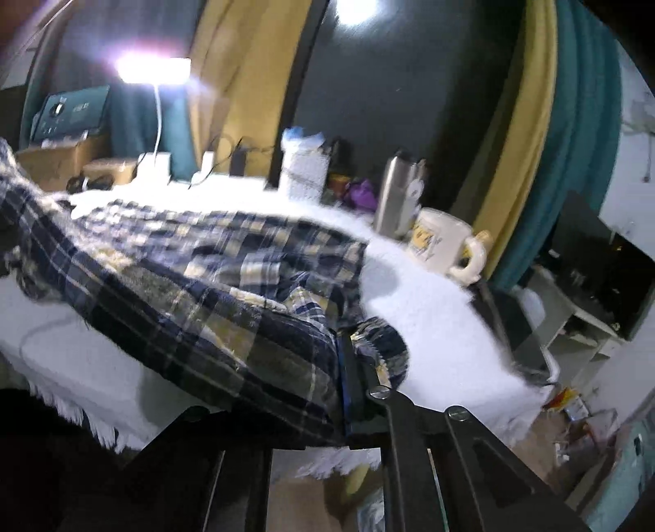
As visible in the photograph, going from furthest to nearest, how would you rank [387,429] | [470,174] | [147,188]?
[470,174] > [147,188] > [387,429]

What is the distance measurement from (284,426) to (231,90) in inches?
27.22

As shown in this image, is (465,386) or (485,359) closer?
(465,386)

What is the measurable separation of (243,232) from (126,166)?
1.511 feet

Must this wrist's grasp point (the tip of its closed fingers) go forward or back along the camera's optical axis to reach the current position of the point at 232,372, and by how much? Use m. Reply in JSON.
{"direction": "back", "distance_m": 0.059}

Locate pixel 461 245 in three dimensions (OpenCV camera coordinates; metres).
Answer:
(0.218, -0.055, 0.358)

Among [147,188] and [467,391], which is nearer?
[467,391]

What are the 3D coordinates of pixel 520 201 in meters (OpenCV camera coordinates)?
(0.578, -0.231, 0.548)

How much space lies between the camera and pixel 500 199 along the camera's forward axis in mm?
552

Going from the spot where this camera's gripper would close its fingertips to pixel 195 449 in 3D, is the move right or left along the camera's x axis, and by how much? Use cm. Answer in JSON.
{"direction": "left", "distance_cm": 3.8}

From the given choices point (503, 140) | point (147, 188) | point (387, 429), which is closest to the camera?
point (387, 429)

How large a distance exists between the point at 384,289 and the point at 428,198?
55.6cm

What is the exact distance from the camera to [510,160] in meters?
0.496

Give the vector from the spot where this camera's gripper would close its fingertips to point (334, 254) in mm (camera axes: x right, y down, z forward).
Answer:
(10, -67, 166)

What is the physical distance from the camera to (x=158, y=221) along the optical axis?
0.316 m

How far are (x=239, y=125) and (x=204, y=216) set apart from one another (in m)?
0.346

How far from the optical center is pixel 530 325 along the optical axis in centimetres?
26.4

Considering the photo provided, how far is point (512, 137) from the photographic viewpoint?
472 millimetres

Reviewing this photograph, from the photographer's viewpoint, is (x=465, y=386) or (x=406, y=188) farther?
(x=406, y=188)

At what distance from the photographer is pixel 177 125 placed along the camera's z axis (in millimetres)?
447

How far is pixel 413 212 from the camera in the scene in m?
0.422

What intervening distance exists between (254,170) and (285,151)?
130 millimetres

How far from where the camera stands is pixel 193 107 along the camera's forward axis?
16.98 inches

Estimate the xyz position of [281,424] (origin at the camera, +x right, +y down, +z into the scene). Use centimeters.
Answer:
(-1.3, 4.4, 6.6)

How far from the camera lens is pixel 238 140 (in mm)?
550

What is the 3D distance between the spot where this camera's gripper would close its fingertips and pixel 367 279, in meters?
0.201

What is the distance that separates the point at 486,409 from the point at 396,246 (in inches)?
12.83
